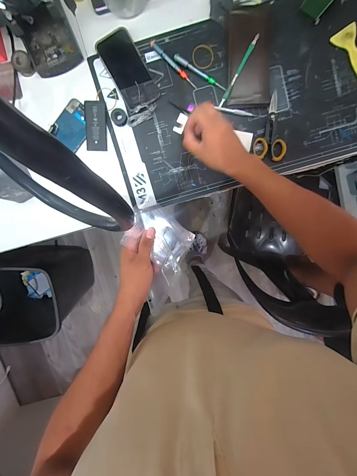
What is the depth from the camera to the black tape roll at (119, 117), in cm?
47.8
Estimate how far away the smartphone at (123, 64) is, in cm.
47.3
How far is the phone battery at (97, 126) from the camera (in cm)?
48.6
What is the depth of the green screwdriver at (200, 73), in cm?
47.2
